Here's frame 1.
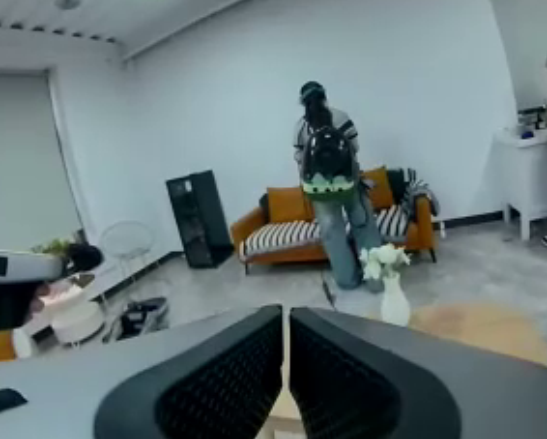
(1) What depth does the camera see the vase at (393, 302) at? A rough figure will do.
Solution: Depth: 1.0 metres.
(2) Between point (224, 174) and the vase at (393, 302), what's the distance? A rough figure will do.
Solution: roughly 2.5 metres
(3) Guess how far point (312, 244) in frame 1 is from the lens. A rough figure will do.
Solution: Around 2.3 metres.
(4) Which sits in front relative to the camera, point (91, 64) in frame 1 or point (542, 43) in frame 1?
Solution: That would be point (542, 43) in frame 1.
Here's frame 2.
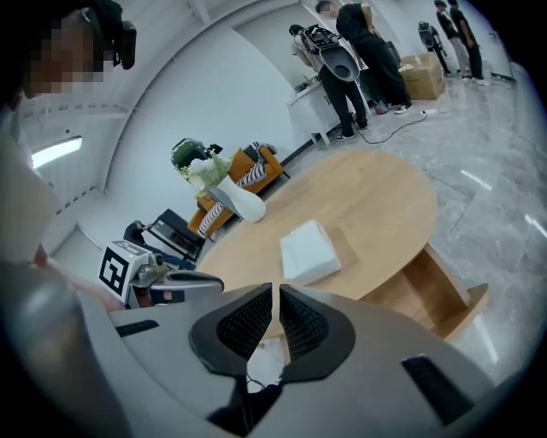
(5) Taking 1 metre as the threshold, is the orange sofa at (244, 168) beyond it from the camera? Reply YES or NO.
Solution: YES
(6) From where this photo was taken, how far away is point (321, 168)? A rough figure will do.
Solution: About 0.4 metres from the camera.
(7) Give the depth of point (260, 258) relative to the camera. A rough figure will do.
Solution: It's 0.4 metres away.
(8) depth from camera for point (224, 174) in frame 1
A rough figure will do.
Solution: 3.2 metres or so.
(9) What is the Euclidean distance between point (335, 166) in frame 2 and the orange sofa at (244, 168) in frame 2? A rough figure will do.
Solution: Just about 1.7 metres.
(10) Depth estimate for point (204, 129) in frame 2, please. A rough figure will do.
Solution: It's 1.6 metres away.
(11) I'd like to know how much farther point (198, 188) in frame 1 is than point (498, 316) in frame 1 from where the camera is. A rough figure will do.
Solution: Roughly 2.1 metres farther from the camera.
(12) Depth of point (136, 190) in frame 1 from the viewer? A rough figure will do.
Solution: That's 3.3 metres.
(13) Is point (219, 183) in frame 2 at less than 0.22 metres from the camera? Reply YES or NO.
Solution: NO
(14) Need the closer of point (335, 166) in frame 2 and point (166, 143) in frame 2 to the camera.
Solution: Should be point (335, 166) in frame 2.
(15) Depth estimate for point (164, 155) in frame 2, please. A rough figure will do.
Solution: About 1.6 metres from the camera.
